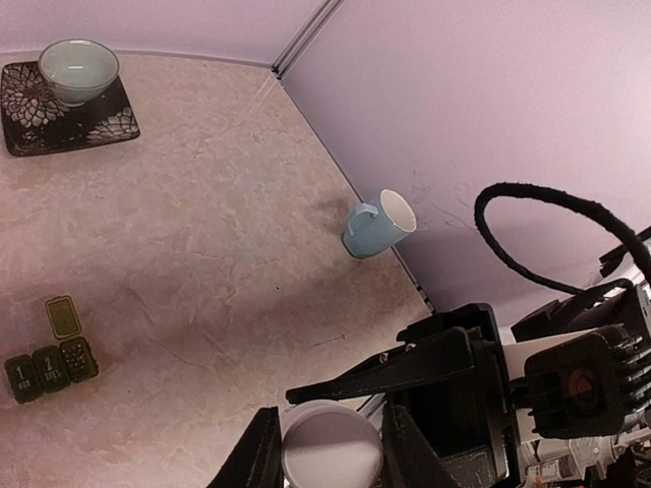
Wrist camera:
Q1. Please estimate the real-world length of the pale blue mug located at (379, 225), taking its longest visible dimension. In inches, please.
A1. approx. 5.0 in

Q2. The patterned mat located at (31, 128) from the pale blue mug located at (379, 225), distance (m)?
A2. approx. 0.523 m

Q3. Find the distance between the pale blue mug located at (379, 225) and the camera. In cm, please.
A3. approx. 54.9 cm

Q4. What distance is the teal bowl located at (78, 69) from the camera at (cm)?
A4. approx. 38.8 cm

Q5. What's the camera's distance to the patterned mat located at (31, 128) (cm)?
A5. approx. 33.5 cm

